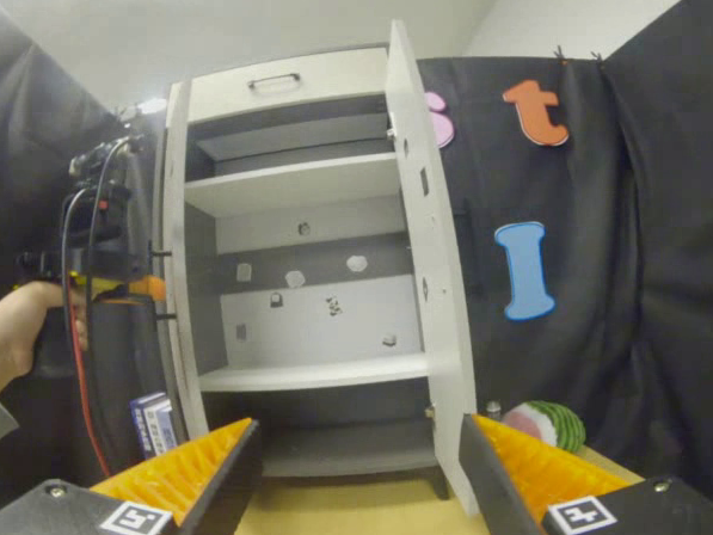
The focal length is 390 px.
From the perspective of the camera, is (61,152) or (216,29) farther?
(216,29)

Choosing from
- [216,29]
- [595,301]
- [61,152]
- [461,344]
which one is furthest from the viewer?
[216,29]

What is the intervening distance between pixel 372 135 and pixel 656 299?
98.0 cm

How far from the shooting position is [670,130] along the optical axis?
761 mm

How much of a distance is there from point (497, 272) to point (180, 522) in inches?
40.34

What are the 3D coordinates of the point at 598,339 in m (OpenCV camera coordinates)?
(0.718, 0.245, 0.956)

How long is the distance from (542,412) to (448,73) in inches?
45.77

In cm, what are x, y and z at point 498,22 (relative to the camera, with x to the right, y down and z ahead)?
(80.5, -158.0, 164.6)

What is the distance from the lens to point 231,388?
647 millimetres

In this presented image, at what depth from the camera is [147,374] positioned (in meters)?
0.894

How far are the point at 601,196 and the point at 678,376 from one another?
2.196 ft

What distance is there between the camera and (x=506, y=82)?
1.034 m

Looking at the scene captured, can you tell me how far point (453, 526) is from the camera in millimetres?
515

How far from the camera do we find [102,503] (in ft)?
0.207

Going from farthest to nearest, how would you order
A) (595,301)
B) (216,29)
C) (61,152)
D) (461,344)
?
(216,29) > (595,301) > (61,152) > (461,344)

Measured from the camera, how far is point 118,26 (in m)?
1.376

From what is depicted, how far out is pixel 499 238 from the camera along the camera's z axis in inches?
39.22

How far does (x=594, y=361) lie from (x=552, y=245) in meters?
0.422

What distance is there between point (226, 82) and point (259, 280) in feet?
1.810

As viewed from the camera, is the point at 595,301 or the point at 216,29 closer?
the point at 595,301

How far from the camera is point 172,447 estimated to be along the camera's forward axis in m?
0.697

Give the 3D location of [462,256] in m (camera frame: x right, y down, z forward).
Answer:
(0.289, -0.035, 1.013)

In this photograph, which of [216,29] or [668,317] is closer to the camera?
[668,317]
